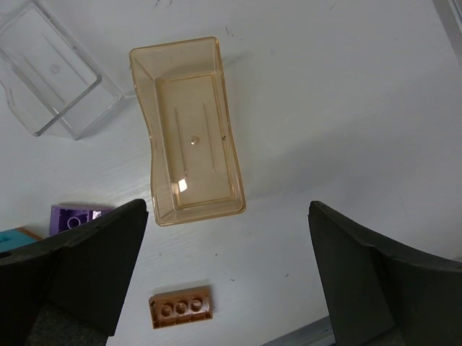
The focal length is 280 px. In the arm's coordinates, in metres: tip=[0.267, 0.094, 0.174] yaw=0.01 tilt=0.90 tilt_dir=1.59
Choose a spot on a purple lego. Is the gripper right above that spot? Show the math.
Purple lego: at (66, 216)
Spot straight below the gripper: (234, 195)
Error right in the picture ≈ -0.176 m
Error up in the picture ≈ -0.024 m
Picture right, in the arm's axes = (cos(yaw), sin(yaw)) = (cos(0.01), sin(0.01)) = (1.000, 0.010)
Picture up, in the arm's axes = (-sin(yaw), cos(yaw)) = (-0.010, 1.000)
Move = error right × picture right + error up × picture up = -0.176 × (1.000, 0.010) + (-0.024) × (-0.010, 1.000) = (-0.176, -0.026) m
Target = tip + move = (0.267, 0.094) + (-0.176, -0.026) = (0.091, 0.068) m
Distance to move = √((-0.176)² + (-0.026)²) = 0.178 m
Lined up (within 0.02 m)? 0.178 ≥ 0.02, so no
